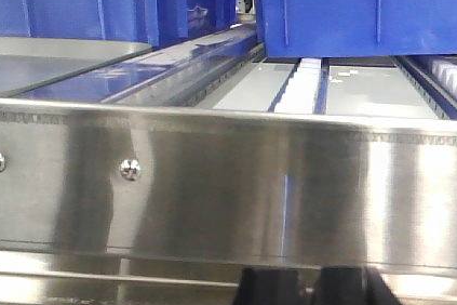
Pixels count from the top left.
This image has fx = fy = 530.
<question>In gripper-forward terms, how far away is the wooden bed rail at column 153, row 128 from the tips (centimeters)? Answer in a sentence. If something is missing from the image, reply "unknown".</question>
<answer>unknown</answer>
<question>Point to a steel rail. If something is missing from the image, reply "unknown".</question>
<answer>column 304, row 198</answer>
